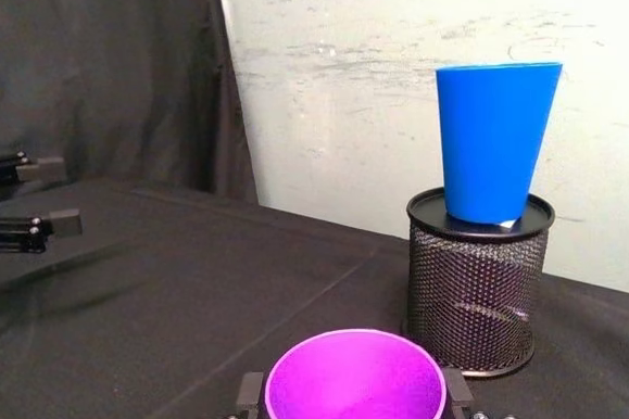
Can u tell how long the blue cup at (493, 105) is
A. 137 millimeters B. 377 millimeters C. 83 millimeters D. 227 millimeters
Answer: C
